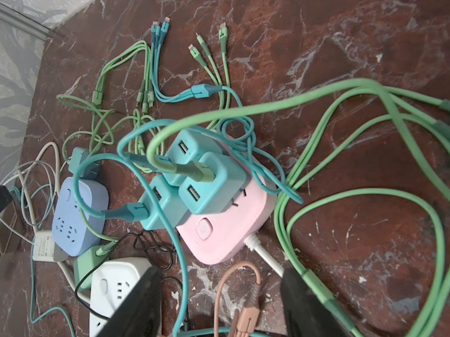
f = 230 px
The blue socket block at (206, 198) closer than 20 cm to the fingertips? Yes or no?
yes

